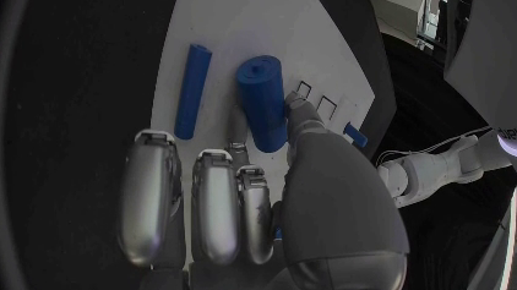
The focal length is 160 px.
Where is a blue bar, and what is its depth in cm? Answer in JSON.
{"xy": [194, 89], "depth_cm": 9.1}
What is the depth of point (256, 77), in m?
0.103
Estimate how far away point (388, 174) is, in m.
0.364
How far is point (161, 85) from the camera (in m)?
0.089
